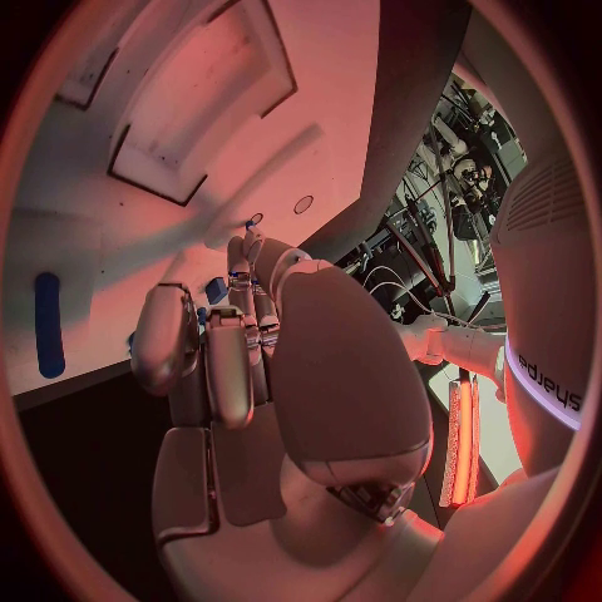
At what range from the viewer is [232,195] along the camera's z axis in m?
0.102

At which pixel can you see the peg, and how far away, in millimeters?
(215, 292), 172 millimeters

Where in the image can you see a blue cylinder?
(49, 324)

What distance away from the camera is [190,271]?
13.8 centimetres

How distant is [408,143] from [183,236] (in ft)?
0.926

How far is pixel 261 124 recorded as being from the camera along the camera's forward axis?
70mm

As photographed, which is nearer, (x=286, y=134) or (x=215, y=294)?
(x=286, y=134)

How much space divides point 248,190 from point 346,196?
0.155m

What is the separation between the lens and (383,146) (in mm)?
151

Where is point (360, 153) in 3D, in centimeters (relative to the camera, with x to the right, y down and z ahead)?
(6.5, -12.0, 14.0)

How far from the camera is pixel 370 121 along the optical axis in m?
0.106

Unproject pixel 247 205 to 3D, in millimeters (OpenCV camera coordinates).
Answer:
(-36, -57, 115)

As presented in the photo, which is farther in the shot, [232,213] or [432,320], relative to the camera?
[432,320]

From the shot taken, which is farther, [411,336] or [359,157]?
[411,336]

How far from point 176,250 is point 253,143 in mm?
83

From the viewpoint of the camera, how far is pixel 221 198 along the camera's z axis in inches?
3.89

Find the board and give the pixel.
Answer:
[163,251]

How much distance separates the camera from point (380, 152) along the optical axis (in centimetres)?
16.0

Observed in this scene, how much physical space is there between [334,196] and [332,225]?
9.6 centimetres

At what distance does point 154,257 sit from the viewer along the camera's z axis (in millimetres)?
96
